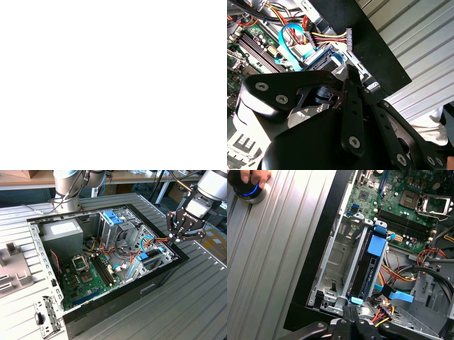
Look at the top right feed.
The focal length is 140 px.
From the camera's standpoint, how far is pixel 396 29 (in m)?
0.311

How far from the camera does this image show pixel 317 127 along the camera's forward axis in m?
0.073

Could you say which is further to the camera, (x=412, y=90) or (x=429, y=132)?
(x=429, y=132)

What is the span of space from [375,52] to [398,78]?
0.047 meters

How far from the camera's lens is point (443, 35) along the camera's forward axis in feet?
1.020

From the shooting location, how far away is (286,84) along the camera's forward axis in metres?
0.088

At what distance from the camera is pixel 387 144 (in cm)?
7.2

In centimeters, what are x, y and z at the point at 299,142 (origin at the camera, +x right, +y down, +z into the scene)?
(-1.8, 2.6, 6.2)

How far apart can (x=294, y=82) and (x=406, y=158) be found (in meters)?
0.077

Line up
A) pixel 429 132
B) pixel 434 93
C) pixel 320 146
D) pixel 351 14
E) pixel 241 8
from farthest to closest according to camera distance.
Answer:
pixel 429 132 → pixel 434 93 → pixel 241 8 → pixel 351 14 → pixel 320 146

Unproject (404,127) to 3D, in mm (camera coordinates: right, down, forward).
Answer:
(48, 32, 103)

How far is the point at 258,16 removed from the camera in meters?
0.249

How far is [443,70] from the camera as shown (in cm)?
35.3

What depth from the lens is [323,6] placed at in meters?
0.140

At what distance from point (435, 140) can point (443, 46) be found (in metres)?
0.591

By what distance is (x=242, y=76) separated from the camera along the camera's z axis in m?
0.374

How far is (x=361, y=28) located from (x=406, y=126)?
10.5 centimetres

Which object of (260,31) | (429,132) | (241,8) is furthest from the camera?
(429,132)

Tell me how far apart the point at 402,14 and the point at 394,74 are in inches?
7.60

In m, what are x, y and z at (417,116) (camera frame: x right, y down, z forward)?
(0.242, 0.102, 0.434)

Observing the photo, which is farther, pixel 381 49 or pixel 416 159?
pixel 381 49

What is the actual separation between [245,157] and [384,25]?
18.80 inches

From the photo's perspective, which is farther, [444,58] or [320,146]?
[444,58]
